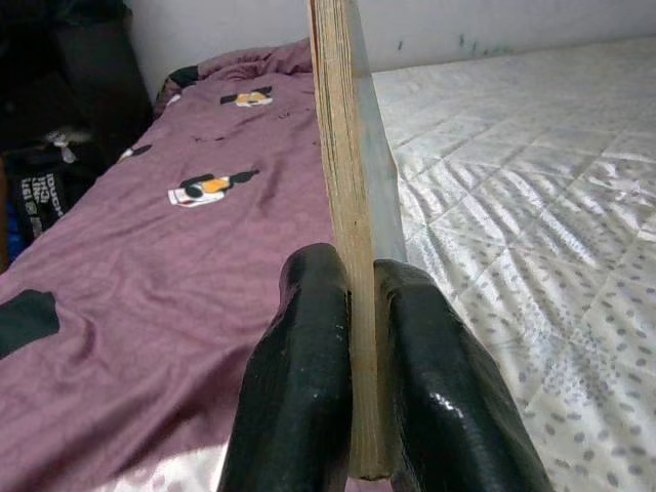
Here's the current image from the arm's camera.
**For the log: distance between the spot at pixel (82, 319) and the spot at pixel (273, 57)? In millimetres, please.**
They're about 978 mm apart.

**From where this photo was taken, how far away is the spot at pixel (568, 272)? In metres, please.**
Close to 0.394 m.

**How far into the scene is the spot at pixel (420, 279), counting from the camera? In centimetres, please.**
Looks like 7.7 cm.

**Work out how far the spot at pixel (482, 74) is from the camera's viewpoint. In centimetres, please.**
108.2 cm or so.

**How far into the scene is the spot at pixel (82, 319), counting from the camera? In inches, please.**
About 15.6 in.

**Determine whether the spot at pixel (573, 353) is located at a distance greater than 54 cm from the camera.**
No

